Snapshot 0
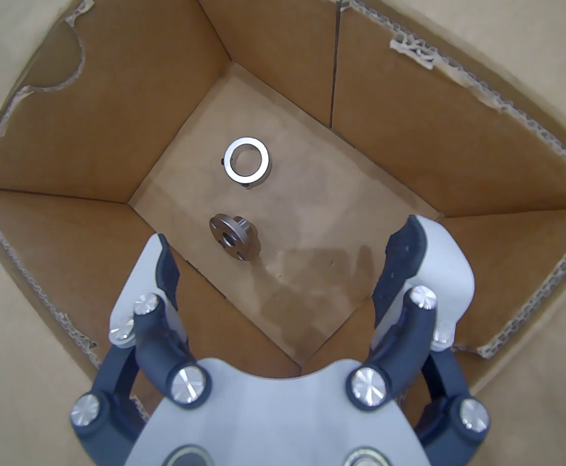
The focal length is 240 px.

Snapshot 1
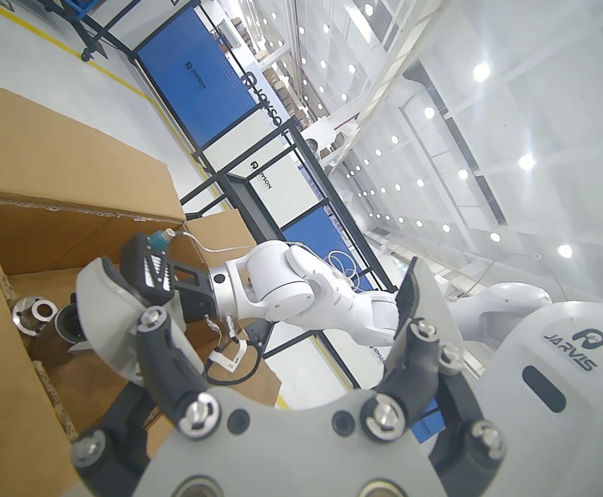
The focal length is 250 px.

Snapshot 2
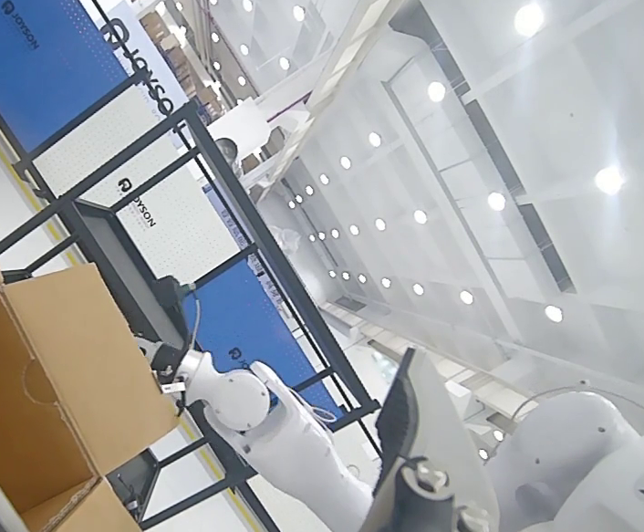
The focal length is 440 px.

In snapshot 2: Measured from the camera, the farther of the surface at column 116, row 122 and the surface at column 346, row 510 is the surface at column 116, row 122.
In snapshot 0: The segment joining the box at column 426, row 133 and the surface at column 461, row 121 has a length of 29 mm.
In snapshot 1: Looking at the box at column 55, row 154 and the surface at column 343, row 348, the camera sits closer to the box at column 55, row 154.
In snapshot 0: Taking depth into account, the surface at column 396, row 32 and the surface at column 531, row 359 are 145 mm apart.
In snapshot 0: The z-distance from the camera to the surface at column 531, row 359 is 82 mm.
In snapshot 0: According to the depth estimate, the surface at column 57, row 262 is 159 mm from the camera.
